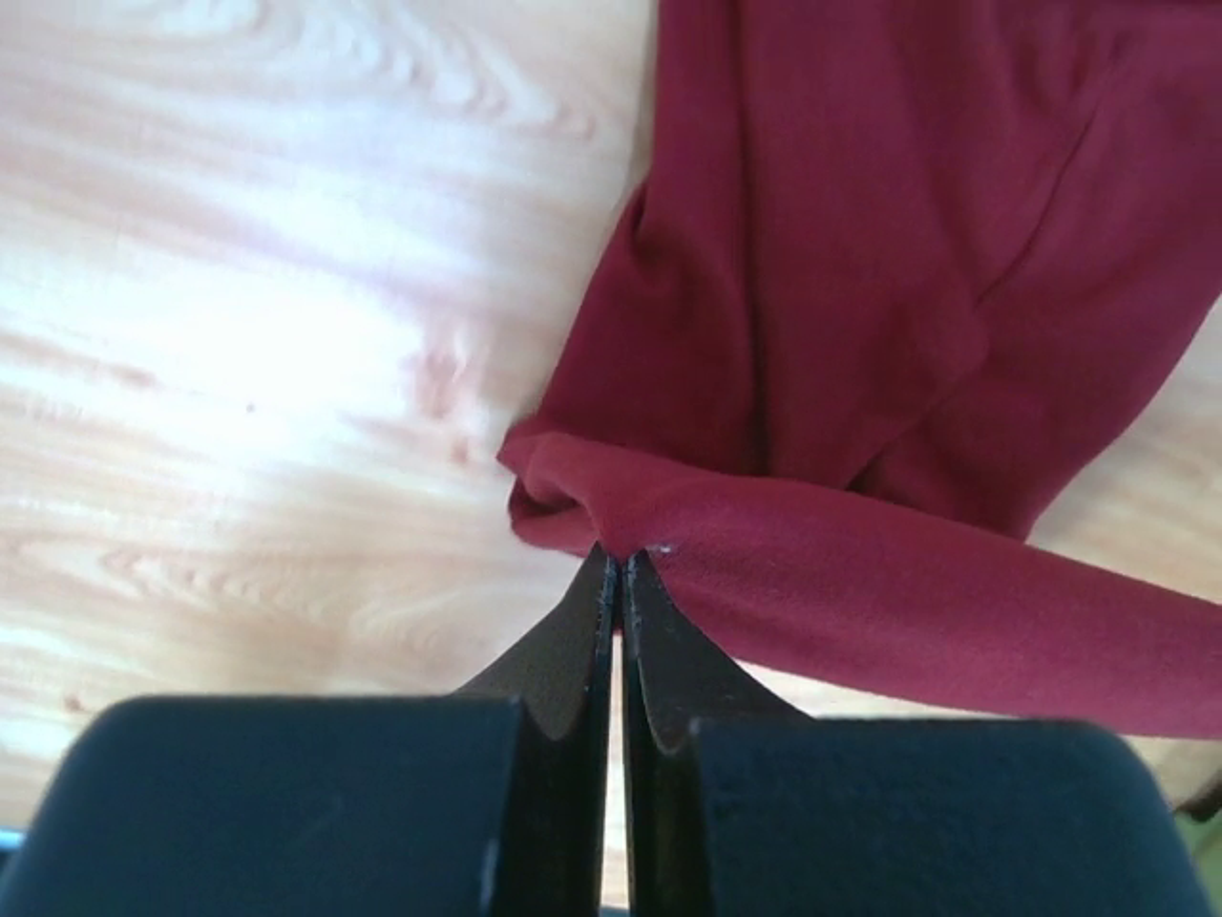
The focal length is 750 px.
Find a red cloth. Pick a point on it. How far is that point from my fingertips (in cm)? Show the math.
Where the fingertips would meet: pixel (618, 566), depth ≈ 14.9 cm
Red cloth: pixel (909, 266), depth ≈ 26.3 cm
Forward = object depth − fingertip depth = 26.3 − 14.9 = 11.4 cm
Right of the fingertips ≈ 10.3 cm
Down from the fingertips ≈ -9.0 cm
Straight-line distance = √(forward² + right² + down²) = √(11.4² + 10.3² + (-9.0)²) = 17.8 cm
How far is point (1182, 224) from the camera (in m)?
0.274
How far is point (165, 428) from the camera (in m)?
0.268
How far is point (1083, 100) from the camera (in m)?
0.250
